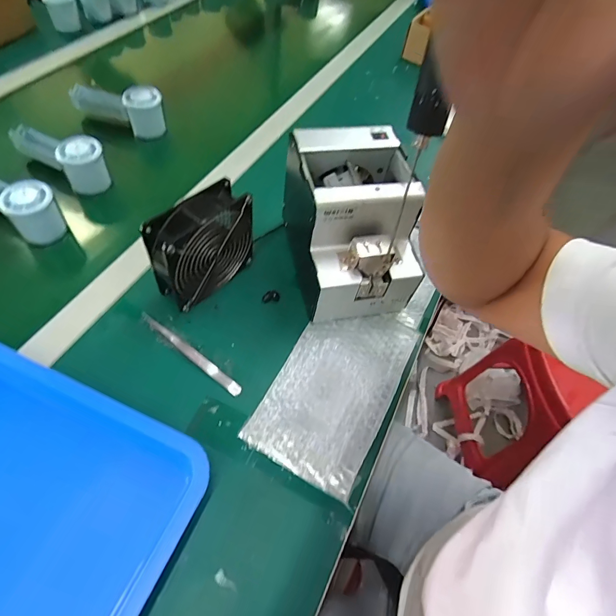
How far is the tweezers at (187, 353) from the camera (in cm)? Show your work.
Edge pixels: (142, 313), (239, 393)
Physical size parallel to the image plane ≈ 14.0 cm
Size in pixels = √((239 - 142)² + (393 - 313)²) = 126 px
Focal length ≈ 400 px
Distance = focal length × physical size / size in pixels = 400 × 14.0 / 126 = 44.4 cm
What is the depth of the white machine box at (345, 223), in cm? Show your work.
Edge pixels: (353, 126), (353, 318)
Physical size parallel to the image plane ≈ 23.0 cm
Size in pixels = 318 - 126 = 192 px
Distance = focal length × physical size / size in pixels = 400 × 23.0 / 192 = 47.9 cm
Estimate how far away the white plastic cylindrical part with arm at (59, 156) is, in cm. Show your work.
Edge pixels: (19, 124), (108, 189)
Physical size parallel to the image plane ≈ 15.6 cm
Size in pixels = √((108 - 19)² + (189 - 124)²) = 110 px
Distance = focal length × physical size / size in pixels = 400 × 15.6 / 110 = 56.7 cm
